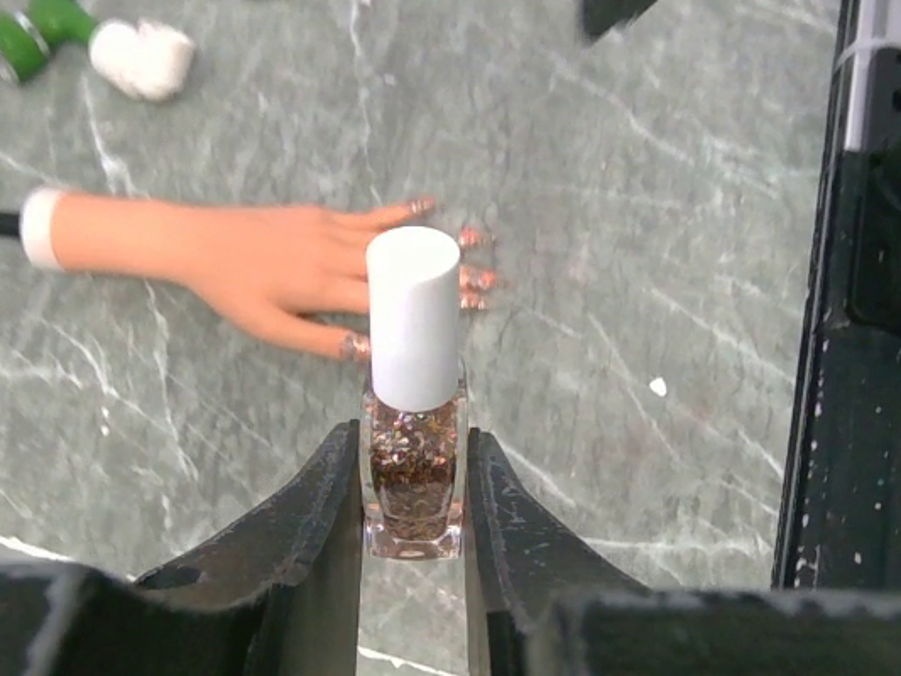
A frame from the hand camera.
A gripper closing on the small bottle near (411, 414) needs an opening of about 2cm.
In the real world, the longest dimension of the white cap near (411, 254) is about 3cm.
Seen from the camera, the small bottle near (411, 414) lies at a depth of 13cm.
